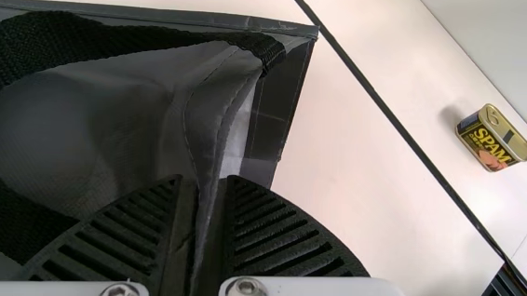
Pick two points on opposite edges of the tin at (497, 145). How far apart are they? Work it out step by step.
Real size ~ 9.3 cm
Edge pixels: (471, 115), (514, 164)
Size in pixels = sqrt((514 - 471)**2 + (164 - 115)**2) = 65 px
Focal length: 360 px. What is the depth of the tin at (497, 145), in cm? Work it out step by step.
Distance from the camera = focal length * real size / size in pixels = 360 * 9.3 / 65 = 51.5 cm
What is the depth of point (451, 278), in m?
0.46
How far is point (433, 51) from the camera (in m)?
0.66
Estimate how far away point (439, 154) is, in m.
0.55
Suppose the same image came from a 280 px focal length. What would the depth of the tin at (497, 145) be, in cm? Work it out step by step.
Distance from the camera = focal length * real size / size in pixels = 280 * 9.3 / 65 = 40.1 cm
